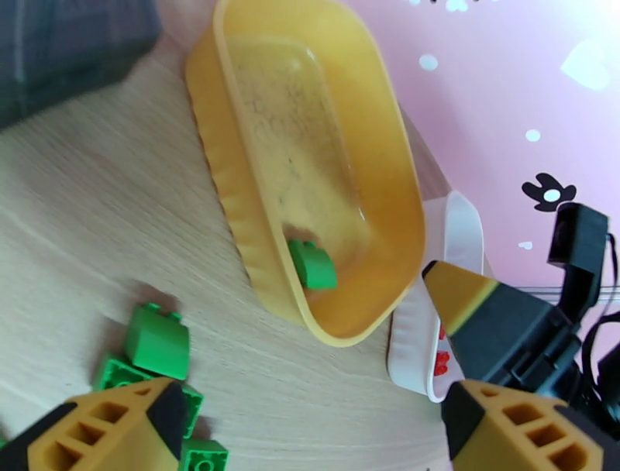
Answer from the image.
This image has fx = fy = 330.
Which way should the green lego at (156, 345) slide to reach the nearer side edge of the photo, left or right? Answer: Left
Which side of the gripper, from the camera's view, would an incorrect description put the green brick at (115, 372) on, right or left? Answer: Right
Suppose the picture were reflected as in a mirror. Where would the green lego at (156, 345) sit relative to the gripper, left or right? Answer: Right
